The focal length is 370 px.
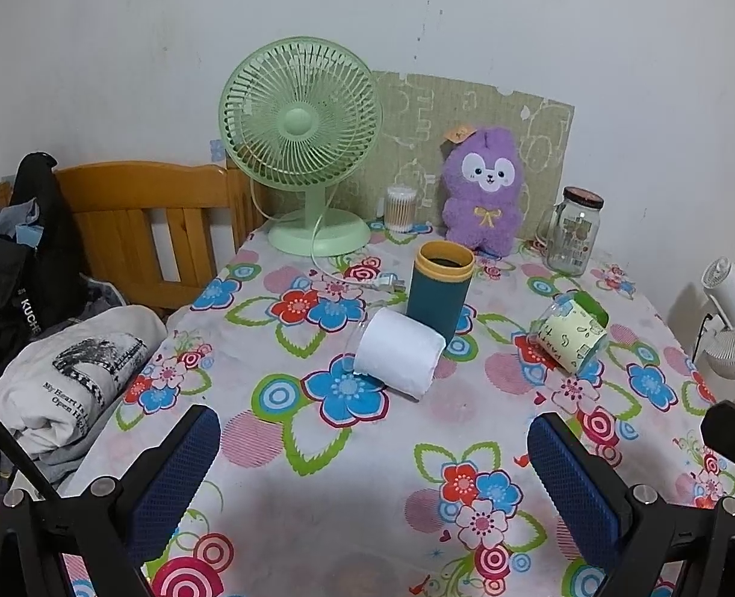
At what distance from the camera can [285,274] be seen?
518 mm

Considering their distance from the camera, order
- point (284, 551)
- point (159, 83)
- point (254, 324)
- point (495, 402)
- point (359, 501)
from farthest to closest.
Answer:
point (159, 83)
point (254, 324)
point (495, 402)
point (359, 501)
point (284, 551)

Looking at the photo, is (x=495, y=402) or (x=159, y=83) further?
(x=159, y=83)

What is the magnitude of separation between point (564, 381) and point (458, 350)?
0.418ft

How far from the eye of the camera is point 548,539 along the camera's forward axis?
0.213 metres

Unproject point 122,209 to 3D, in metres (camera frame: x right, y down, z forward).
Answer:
(-0.561, -0.205, 0.697)

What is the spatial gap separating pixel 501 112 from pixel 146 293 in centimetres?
89.6

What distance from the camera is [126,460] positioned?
24.8 cm

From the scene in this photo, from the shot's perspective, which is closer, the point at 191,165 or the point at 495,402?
the point at 495,402

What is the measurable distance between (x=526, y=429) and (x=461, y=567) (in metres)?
0.148

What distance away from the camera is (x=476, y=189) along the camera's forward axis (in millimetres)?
565

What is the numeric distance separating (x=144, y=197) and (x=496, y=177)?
70.6 centimetres

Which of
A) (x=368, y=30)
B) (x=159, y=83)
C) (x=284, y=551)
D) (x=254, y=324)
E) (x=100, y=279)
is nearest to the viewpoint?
(x=284, y=551)

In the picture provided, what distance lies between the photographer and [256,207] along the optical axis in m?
0.663

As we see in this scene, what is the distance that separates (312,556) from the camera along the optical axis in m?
0.208

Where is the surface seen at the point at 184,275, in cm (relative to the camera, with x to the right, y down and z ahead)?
(-42.5, -5.5, 78.5)

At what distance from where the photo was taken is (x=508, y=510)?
0.239 meters

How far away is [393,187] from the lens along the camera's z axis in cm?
65.6

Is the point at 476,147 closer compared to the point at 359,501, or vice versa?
the point at 359,501

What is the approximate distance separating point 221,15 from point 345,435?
71.8cm

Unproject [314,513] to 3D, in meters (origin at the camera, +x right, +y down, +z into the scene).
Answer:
(-0.039, 0.157, 0.237)

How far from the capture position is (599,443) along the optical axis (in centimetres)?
28.5

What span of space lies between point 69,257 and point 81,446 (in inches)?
22.11
